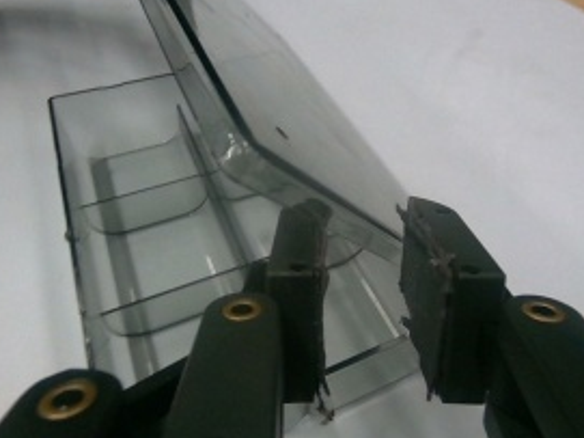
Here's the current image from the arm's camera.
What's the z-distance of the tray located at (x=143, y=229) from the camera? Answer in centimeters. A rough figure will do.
Looks like 24 centimeters.

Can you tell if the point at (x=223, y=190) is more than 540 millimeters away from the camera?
No

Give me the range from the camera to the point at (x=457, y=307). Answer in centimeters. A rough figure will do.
8 centimeters, roughly.

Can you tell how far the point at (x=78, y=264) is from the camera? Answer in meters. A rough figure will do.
0.18 meters or so.

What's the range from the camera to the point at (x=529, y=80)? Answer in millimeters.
336 millimeters.

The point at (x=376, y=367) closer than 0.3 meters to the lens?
Yes

